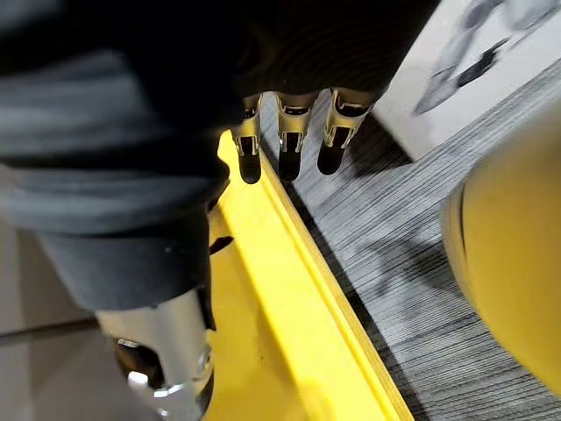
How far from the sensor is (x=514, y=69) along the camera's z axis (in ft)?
1.373

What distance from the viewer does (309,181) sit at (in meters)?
0.710

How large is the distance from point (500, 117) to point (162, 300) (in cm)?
61.8

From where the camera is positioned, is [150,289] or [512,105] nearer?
[150,289]

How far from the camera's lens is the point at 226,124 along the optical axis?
5.7cm

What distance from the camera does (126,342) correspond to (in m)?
0.075

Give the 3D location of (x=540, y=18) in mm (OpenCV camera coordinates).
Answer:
(357, -268, 334)

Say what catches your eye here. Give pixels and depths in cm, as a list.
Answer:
- grey floor (420,263): 53.1 cm

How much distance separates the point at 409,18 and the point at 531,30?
18.92 inches

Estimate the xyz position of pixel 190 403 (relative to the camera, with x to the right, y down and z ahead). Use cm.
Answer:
(-3.0, 6.8, 9.8)

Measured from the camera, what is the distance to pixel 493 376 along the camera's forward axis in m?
0.444

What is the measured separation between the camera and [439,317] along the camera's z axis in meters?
0.504

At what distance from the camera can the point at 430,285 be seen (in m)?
0.517

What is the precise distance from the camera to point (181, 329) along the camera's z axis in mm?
77

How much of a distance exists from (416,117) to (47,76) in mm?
497

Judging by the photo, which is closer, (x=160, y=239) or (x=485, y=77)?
(x=160, y=239)

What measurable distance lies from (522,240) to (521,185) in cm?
3.1

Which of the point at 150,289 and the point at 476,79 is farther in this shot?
the point at 476,79
